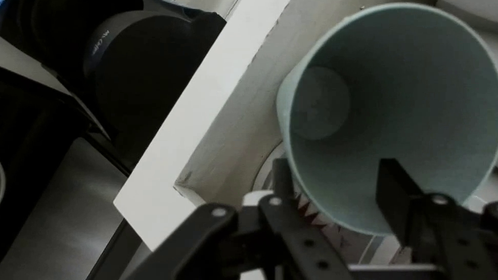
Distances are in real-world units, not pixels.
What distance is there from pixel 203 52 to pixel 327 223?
0.269 meters

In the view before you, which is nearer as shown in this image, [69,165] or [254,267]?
[254,267]

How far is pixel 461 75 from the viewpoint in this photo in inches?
6.21

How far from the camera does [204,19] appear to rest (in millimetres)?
442

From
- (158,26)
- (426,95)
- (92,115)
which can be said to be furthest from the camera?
(92,115)

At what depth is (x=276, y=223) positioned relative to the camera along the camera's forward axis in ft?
0.364

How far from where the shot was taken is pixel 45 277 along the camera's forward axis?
0.589 m

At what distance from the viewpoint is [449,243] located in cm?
9.2

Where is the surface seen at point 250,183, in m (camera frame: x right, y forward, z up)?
(0.001, 0.291, -0.034)

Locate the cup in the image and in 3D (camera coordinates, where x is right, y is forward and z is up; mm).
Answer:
(400,106), at (88, 214, 20)

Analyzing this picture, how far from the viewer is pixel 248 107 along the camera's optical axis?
0.249m

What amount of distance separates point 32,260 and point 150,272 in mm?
625

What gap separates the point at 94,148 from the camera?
60.0 cm

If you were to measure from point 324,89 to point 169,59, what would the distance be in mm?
213

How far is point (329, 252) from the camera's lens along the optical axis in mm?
92

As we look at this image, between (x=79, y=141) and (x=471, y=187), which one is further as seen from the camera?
(x=79, y=141)

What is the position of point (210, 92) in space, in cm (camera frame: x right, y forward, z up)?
(-2.4, 24.0, 3.0)

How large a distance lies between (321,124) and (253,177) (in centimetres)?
6.7
